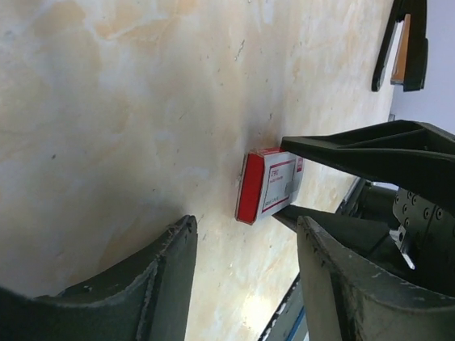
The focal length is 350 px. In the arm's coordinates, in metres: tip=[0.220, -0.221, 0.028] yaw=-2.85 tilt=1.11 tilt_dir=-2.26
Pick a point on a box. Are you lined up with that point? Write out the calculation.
Box: pixel (271, 167)
Spot straight below the gripper: (202, 212)
Offset right in the picture: about 0.047 m
Offset up in the picture: about 0.010 m
Picture right, in the arm's axes = (cos(yaw), sin(yaw)) = (cos(-2.85), sin(-2.85)) = (-0.958, -0.287)
Picture up, in the arm's axes = (-sin(yaw), cos(yaw)) = (0.287, -0.958)
Move = offset right * picture right + offset up * picture up = 0.047 * (-0.958, -0.287) + 0.010 * (0.287, -0.958) = (-0.042, -0.023) m
Goal = tip + move = (0.220, -0.221) + (-0.042, -0.023) = (0.178, -0.244) m
Distance to move = sqrt((-0.042)^2 + (-0.023)^2) = 0.048 m
Lined up (within 0.02 m)? 0.048 >= 0.02, so no
